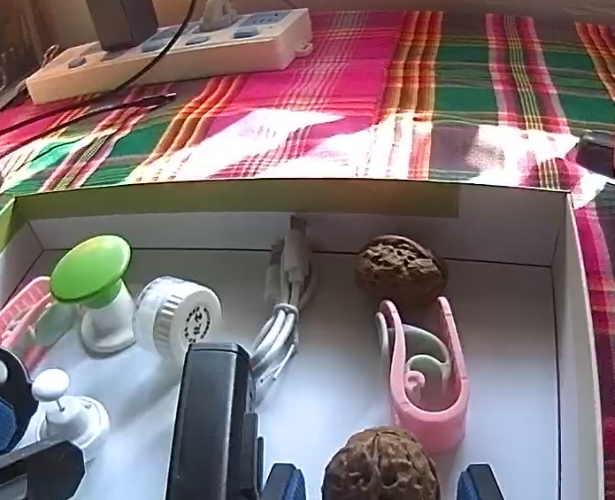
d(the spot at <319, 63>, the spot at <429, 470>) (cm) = 32.1
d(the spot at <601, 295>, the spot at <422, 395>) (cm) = 8.5
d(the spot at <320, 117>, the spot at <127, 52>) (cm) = 21.4
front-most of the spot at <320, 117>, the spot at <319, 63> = spot at <320, 117>
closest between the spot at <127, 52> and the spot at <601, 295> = spot at <601, 295>
